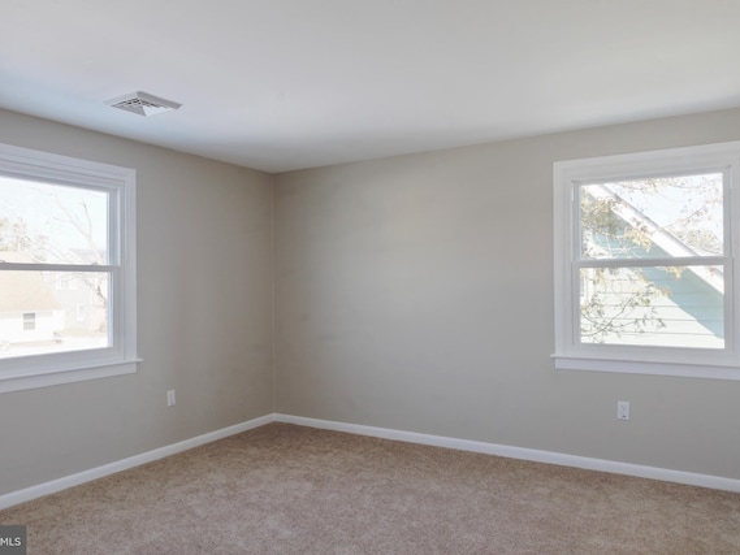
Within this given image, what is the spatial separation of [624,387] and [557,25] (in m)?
2.48

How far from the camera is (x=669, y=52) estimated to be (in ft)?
8.72

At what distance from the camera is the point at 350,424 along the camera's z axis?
4.94m

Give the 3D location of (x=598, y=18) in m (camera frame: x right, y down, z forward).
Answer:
(0.91, -1.03, 2.31)

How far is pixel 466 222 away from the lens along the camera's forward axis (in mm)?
4396

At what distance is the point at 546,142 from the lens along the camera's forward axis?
13.4ft

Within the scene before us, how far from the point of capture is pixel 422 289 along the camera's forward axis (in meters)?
4.59

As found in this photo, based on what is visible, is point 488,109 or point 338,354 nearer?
point 488,109

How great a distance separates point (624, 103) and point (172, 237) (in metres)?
3.24

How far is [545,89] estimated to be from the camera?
313 centimetres

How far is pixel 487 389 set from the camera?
4.31 m

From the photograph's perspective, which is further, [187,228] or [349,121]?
[187,228]

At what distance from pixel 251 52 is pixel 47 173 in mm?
1810

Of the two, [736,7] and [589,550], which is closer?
[736,7]

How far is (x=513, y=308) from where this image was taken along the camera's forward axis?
421cm

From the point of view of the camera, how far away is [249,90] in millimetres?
3061

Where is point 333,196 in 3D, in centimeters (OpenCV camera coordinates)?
(-32, -71, 502)

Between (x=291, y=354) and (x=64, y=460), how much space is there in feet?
7.02

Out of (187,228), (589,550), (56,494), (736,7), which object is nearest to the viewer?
(736,7)

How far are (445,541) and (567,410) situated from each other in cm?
158

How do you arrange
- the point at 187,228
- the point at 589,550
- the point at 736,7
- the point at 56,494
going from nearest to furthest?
the point at 736,7 → the point at 589,550 → the point at 56,494 → the point at 187,228

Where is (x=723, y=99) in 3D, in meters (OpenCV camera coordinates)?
(2.04, -1.03, 3.36)

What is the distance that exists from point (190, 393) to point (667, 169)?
3776 mm
